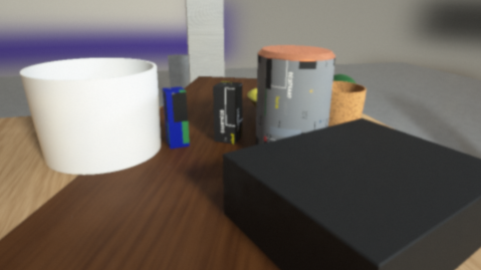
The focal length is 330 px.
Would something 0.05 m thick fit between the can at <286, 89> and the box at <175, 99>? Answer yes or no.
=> Yes.
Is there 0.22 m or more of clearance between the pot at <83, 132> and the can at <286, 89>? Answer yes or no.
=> No.
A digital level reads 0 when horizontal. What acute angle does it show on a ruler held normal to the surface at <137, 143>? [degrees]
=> 2
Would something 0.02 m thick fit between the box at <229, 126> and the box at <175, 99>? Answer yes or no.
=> Yes.
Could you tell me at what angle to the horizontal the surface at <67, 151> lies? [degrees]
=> 88
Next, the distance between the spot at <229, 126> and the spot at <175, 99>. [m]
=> 0.07
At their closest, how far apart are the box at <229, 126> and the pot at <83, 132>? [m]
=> 0.06
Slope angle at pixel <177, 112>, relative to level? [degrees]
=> 90
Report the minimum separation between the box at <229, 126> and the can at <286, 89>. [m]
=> 0.03
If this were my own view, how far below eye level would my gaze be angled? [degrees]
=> 22
